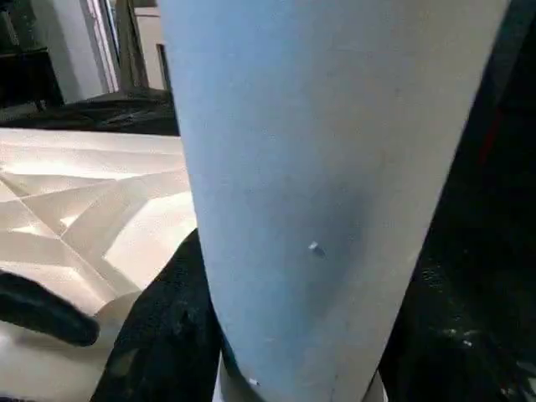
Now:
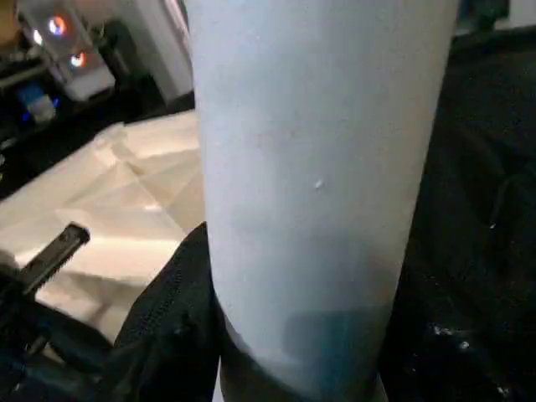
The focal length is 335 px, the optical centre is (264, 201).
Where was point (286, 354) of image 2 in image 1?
out of view
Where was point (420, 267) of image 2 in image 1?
on the gripper
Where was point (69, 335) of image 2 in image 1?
out of view
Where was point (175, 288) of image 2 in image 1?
on the gripper
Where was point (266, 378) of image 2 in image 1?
out of view
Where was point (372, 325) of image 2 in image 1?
on the gripper
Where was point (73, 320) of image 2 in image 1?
out of view
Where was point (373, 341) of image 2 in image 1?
on the gripper
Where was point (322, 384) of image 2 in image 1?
out of view
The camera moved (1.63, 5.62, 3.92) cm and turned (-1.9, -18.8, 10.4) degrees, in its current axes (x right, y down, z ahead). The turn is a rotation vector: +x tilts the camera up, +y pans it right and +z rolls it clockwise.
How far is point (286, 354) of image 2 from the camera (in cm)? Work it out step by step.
In image 1: out of view, so can't triangulate
Estimated depth ≈ 6.3 cm
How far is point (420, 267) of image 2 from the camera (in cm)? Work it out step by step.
In image 1: it moves with the camera, so can't triangulate
Estimated depth ≈ 7.4 cm
